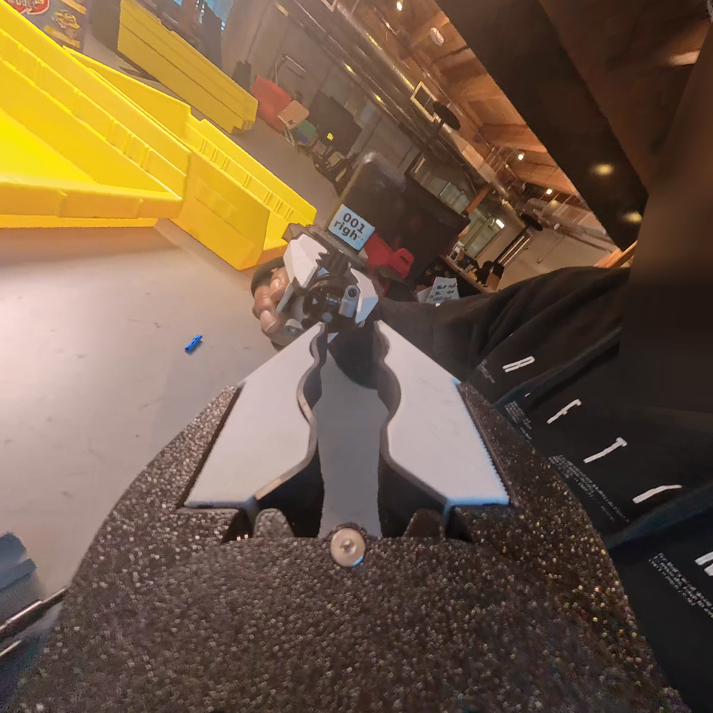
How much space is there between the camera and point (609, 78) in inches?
118.95

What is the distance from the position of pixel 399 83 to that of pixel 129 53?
5519 mm

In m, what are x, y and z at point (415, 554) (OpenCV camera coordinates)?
(0.010, 0.034, 0.051)

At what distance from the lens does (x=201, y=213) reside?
1.307ft

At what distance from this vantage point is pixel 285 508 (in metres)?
0.068

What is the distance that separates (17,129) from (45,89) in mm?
57

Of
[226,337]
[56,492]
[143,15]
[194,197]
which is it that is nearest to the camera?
[56,492]

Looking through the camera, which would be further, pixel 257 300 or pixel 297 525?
pixel 257 300

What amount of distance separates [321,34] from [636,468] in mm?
6163

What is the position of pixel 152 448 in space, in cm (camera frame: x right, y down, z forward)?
(-13.3, 6.0, 19.5)

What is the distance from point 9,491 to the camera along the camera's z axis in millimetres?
143

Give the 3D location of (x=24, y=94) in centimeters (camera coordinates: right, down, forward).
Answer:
(-38.2, -30.1, 34.5)

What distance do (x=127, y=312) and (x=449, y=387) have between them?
28.6cm

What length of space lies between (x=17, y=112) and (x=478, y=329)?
63.4 cm

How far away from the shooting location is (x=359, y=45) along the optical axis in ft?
14.509

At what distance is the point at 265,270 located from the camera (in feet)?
0.796

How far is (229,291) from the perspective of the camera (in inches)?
15.03

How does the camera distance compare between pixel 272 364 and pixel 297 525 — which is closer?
pixel 272 364

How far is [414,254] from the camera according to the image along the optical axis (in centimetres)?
135.5

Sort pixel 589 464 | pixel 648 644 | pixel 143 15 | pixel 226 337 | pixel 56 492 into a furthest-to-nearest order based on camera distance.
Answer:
1. pixel 143 15
2. pixel 226 337
3. pixel 589 464
4. pixel 648 644
5. pixel 56 492

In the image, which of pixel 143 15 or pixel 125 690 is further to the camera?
pixel 143 15

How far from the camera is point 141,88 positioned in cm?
43.3

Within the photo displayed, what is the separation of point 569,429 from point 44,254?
0.481 metres
